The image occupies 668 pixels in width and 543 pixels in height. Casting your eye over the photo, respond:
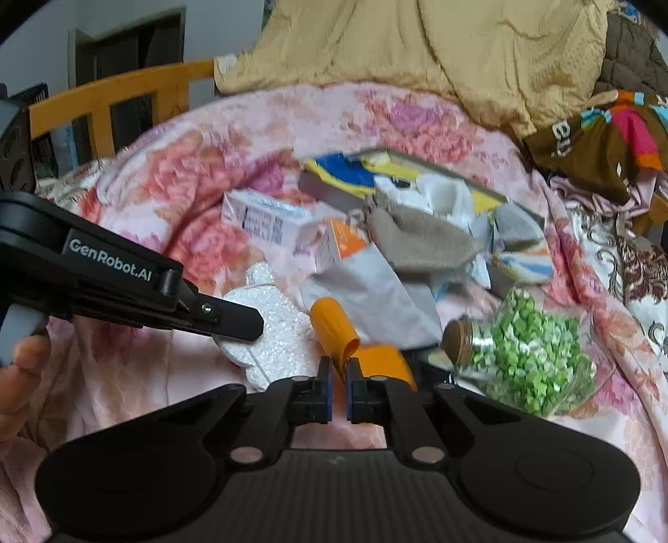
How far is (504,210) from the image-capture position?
0.358 m

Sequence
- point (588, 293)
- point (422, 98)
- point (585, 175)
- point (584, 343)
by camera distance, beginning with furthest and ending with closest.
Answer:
1. point (422, 98)
2. point (585, 175)
3. point (588, 293)
4. point (584, 343)

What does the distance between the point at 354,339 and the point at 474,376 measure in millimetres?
152

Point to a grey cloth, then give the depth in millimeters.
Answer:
[375, 292], 230 millimeters

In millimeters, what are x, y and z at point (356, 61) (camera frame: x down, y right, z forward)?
(-677, 56, 736)

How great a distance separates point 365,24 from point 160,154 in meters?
0.853

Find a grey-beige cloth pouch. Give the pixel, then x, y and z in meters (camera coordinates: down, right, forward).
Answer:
(413,244), at (-0.043, 0.071, 0.286)

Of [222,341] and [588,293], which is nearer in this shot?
[222,341]

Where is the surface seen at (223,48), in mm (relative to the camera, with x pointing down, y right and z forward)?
(-1175, -555, 1091)

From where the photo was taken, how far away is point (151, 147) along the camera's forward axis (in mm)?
349

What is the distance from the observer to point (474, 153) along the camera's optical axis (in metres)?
0.659

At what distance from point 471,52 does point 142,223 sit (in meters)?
1.051

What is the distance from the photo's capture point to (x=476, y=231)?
13.97 inches

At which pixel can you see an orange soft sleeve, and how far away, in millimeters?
(334, 326), 147 millimeters

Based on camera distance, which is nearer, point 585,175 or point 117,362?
point 117,362

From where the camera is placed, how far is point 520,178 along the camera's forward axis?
0.618 metres

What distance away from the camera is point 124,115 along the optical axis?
1.420 metres

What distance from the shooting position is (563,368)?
211 mm

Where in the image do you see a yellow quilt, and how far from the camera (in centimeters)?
[417, 45], 73.2 centimeters

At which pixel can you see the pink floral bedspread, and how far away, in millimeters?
[200,176], 305 millimeters

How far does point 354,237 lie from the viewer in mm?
311

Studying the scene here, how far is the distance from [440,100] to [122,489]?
3.085 ft
